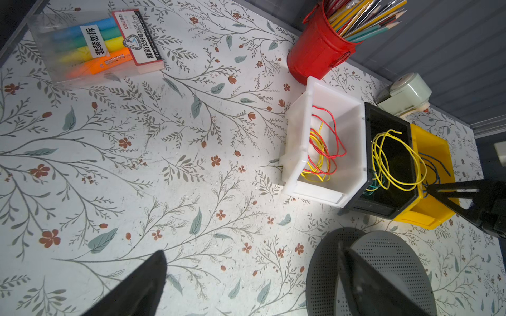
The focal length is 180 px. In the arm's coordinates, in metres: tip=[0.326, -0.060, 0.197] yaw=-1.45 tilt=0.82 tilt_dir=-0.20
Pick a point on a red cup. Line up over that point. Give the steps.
Red cup: pixel (322, 49)
Going straight down, the gripper lands at: (210, 233)
Gap right in the image ≈ 0.164 m
Gap up in the image ≈ 0.285 m
Image right, in the arm's axes = (cos(yaw), sin(yaw)) = (cos(-1.45), sin(-1.45)) = (0.121, -0.993)
Image up, in the arm's axes = (-sin(yaw), cos(yaw)) = (0.993, 0.121)
Move = gap right × image right + gap up × image up = 0.164 × (0.121, -0.993) + 0.285 × (0.993, 0.121) = (0.303, -0.128) m
Target = tip + move = (0.326, -0.060) + (0.303, -0.128) = (0.629, -0.188) m
Distance to move = √(0.303² + (-0.128)²) = 0.329 m
Lined up before moving (within 0.02 m)? 0.329 ≥ 0.02, so no
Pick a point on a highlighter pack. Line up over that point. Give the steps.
Highlighter pack: pixel (95, 48)
Going straight down, the gripper lands at: (210, 233)
Gap right in the image ≈ -0.176 m
Gap up in the image ≈ 0.232 m
Image right, in the arm's axes = (cos(yaw), sin(yaw)) = (cos(-1.45), sin(-1.45)) = (0.121, -0.993)
Image up, in the arm's axes = (-sin(yaw), cos(yaw)) = (0.993, 0.121)
Move = gap right × image right + gap up × image up = -0.176 × (0.121, -0.993) + 0.232 × (0.993, 0.121) = (0.209, 0.203) m
Target = tip + move = (0.326, -0.060) + (0.209, 0.203) = (0.535, 0.143) m
Distance to move = √(0.209² + 0.203²) = 0.291 m
Lined up before moving (within 0.02 m)? 0.291 ≥ 0.02, so no
